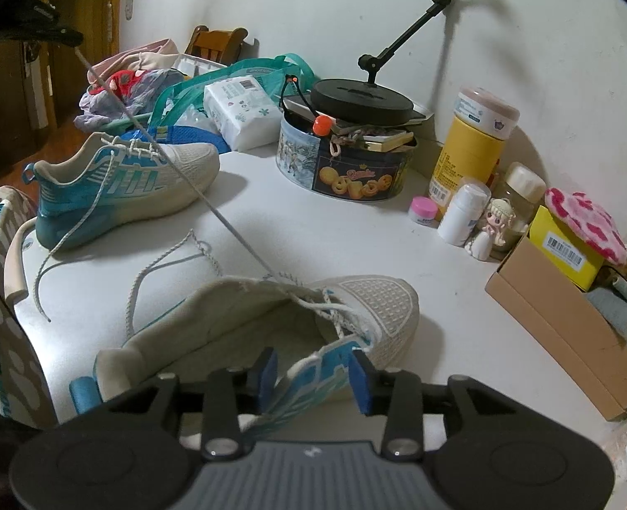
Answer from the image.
Pixel (384, 501) appears at a camera distance of four centimetres.
The estimated depth of pixel (143, 239) from the camera is thirty-four centimetres.
The Euclidean distance from pixel (432, 291) to pixel (373, 36) measures fifty-three centimetres.
The camera's distance to pixel (214, 46) is greater than its distance to pixel (373, 36) by thirty-seven centimetres.
The depth at pixel (232, 213) is thirty-nine centimetres.
The photo places pixel (64, 259) at a depth of twenty-nine centimetres.
The z-distance from the camera to pixel (432, 291) is thirty-five centimetres.
Measured in 3D, the distance from pixel (143, 239) to pixel (384, 501) is thirty-eight centimetres.
